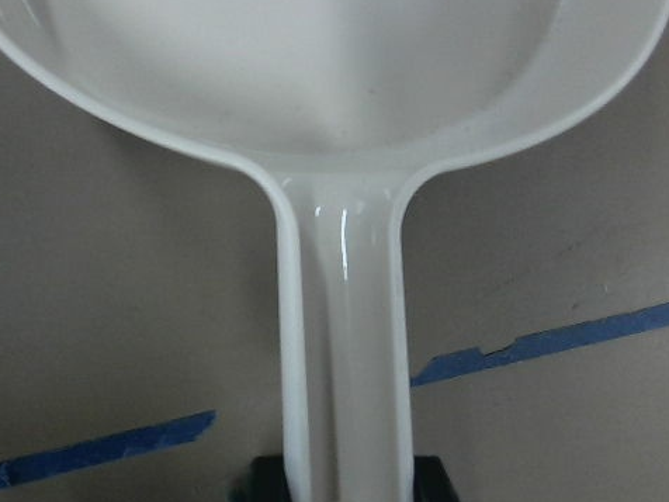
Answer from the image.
- distance from camera to pixel (664,110) (millimeters)? Answer in JSON.
- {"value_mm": 286}
- Depth reading at pixel (114,440) (millimeters)? Answer in JSON.
- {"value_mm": 243}
- At what distance from the camera does pixel (110,371) appear (millimeters)? Answer in JSON.
- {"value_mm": 242}
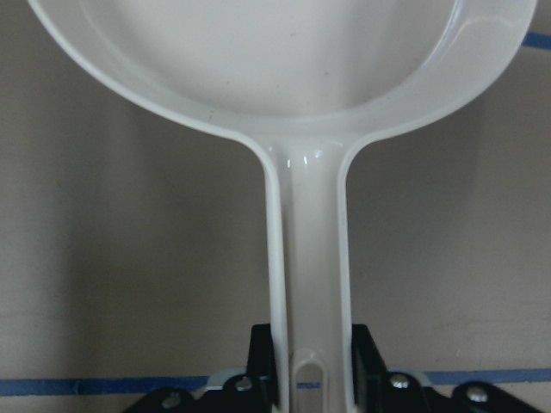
- distance from camera to pixel (229,380) (millimeters)? Answer in JSON.
- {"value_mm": 115}
- Depth reading at pixel (335,350) (millimeters)? Answer in JSON.
- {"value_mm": 145}
- At what distance from the camera does pixel (506,338) appear (millimeters)? Answer in JSON.
- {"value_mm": 291}
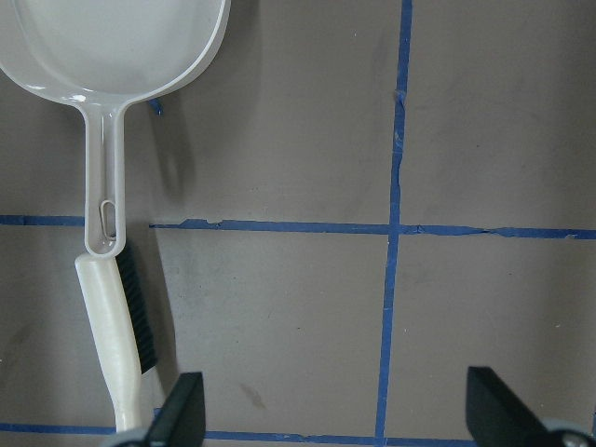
- distance from camera to pixel (166,296) (millimeters)? Answer in JSON.
- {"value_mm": 456}
- Depth reading at pixel (400,341) (millimeters)? Answer in JSON.
- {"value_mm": 459}
- At what distance from the camera does pixel (535,26) appear (millimeters)? Answer in JSON.
- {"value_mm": 402}
